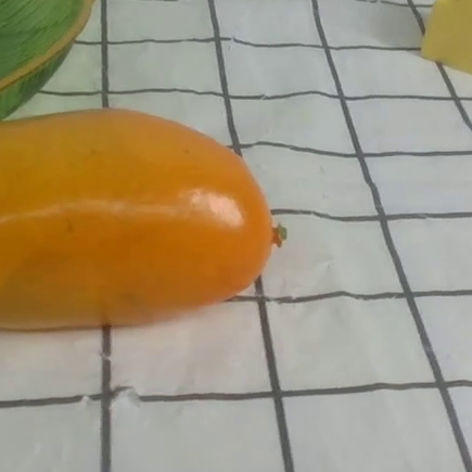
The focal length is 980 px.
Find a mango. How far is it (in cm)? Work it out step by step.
Position in the image: (63, 219)
Endpoints: (56, 112), (74, 328)
Size in pixels = sqrt((74 - 56)^2 + (328 - 112)^2) = 217 px
Physical size: about 6.1 cm
Depth = focal length * physical size / size in pixels = 980 * 6.1 / 217 = 27.5 cm
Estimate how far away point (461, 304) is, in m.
0.307
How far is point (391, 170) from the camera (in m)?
0.357
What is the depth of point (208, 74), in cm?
39.8
